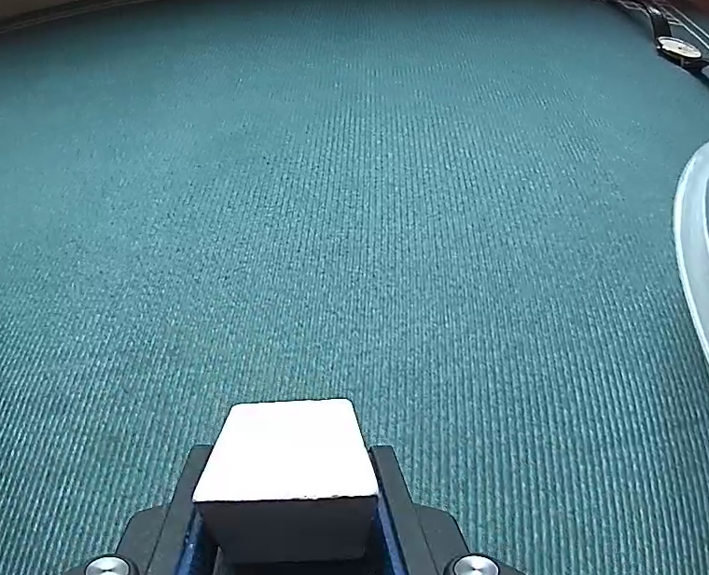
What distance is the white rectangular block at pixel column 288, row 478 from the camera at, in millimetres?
approx. 94 mm
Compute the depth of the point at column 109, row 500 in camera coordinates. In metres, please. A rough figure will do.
approx. 0.13 m
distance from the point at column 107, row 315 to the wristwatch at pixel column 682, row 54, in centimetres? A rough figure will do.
approx. 35 cm
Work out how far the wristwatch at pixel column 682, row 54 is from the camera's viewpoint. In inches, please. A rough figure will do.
approx. 12 in
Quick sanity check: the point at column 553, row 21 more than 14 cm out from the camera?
yes
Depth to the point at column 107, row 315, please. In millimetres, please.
approx. 176 mm
